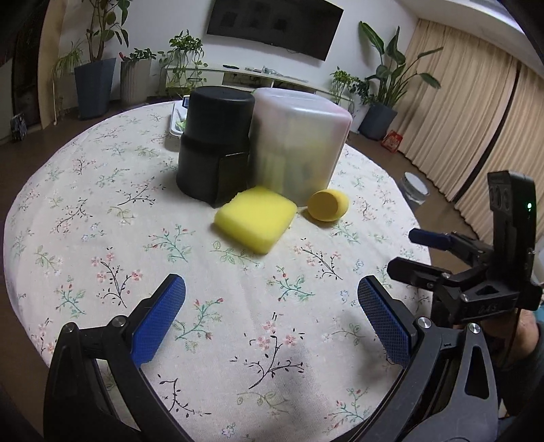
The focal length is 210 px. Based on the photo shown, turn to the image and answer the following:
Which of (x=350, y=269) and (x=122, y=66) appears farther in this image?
(x=122, y=66)

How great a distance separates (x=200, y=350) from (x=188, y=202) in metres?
0.150

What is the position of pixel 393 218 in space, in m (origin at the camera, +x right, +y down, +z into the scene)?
(0.204, 0.002, 0.306)

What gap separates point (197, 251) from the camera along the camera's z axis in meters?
0.177

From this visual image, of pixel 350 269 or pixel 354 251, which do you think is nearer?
pixel 350 269

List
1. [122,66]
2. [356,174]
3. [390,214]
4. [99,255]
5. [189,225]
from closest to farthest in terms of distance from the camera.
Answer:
[99,255], [189,225], [390,214], [356,174], [122,66]

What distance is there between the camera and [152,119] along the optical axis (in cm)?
34.7

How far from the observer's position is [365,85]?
6.525 ft

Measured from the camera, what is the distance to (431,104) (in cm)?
186.1

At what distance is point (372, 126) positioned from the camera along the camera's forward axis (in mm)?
2281

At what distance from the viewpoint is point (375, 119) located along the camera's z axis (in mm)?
2186

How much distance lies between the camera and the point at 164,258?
16.1cm

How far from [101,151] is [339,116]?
0.335 m

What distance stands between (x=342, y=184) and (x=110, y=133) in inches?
16.75

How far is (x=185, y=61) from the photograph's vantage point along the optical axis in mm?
1273

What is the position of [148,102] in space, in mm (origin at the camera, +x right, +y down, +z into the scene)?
(-1081, -1018, 1434)

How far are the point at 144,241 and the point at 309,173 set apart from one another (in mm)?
185

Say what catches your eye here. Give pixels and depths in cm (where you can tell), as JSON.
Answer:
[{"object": "yellow egg-shaped sponge", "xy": [328, 205], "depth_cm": 23.3}, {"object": "black container", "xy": [216, 145], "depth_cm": 18.8}, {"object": "round table", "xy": [85, 204]}, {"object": "white tray", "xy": [175, 117], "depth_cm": 30.3}, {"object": "yellow rectangular sponge", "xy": [255, 223], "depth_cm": 18.4}, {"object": "translucent plastic container", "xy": [298, 143], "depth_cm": 19.9}]
